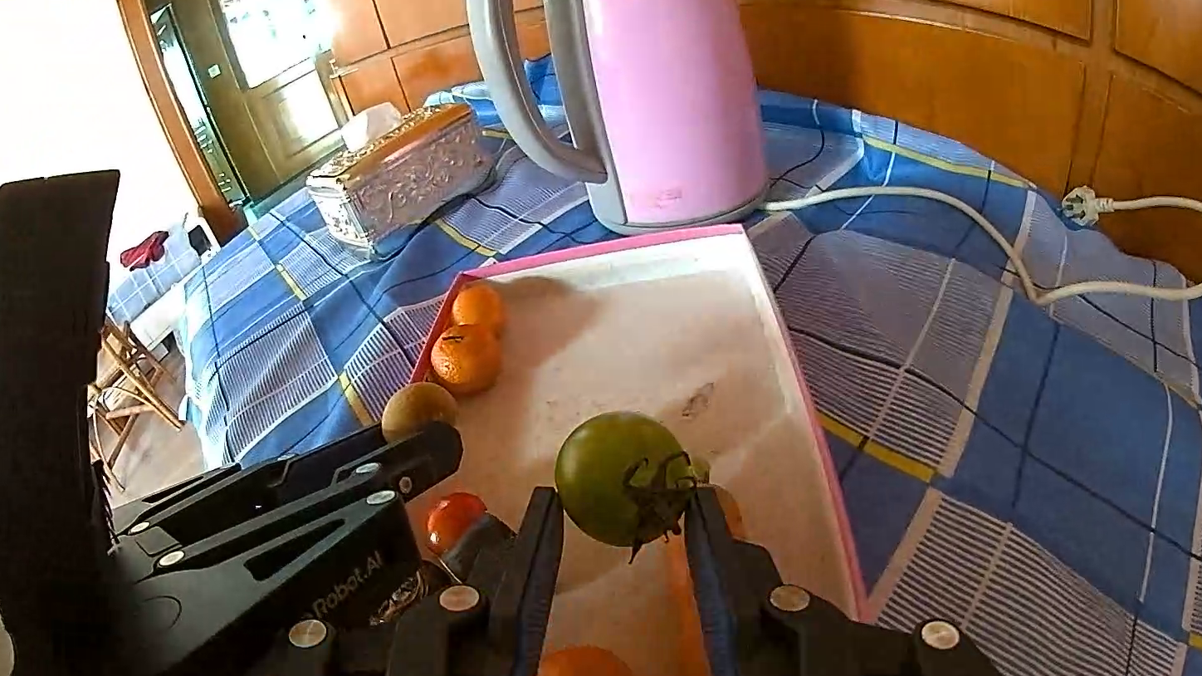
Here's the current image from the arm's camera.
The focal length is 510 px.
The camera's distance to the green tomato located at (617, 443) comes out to 4 inches.
